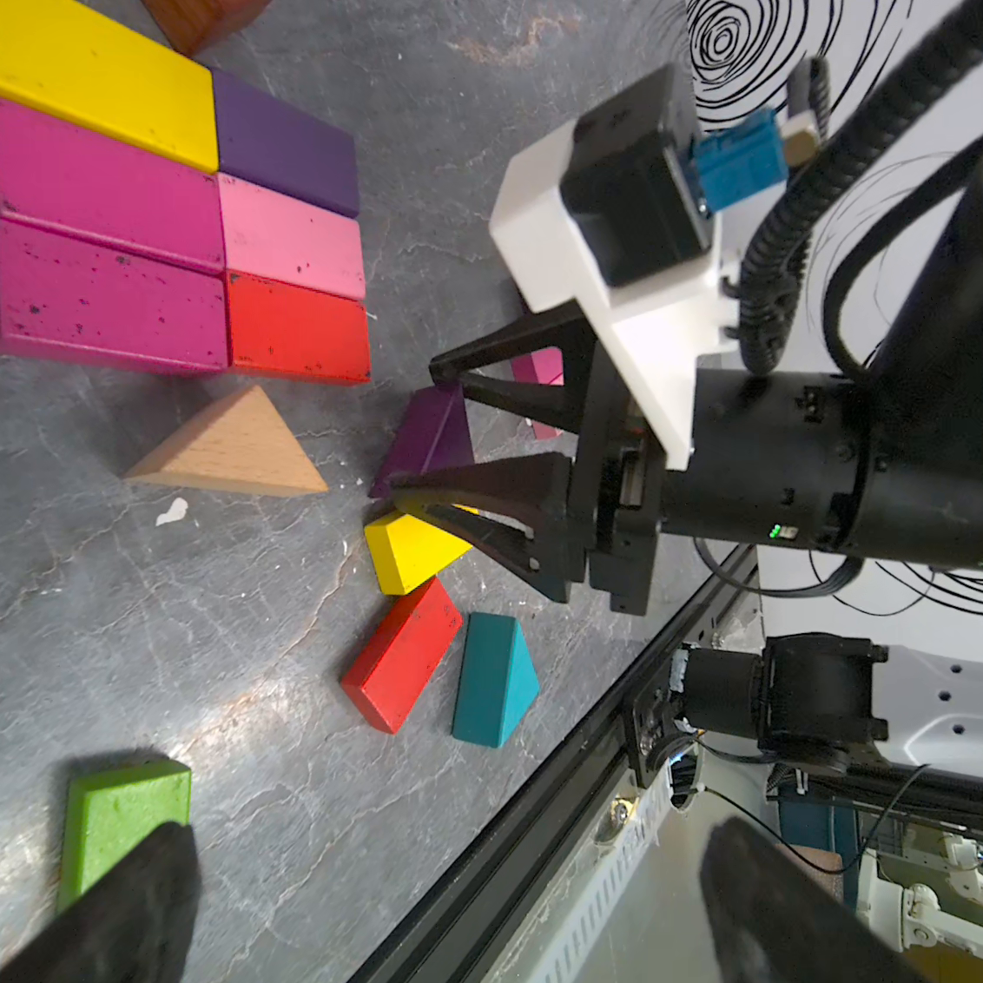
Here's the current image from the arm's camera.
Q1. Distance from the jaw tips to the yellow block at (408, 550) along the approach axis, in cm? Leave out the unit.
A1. 15.3

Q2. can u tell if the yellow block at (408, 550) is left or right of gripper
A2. left

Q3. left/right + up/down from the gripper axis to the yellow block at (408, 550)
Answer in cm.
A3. 1.6 to the left; 3.7 down

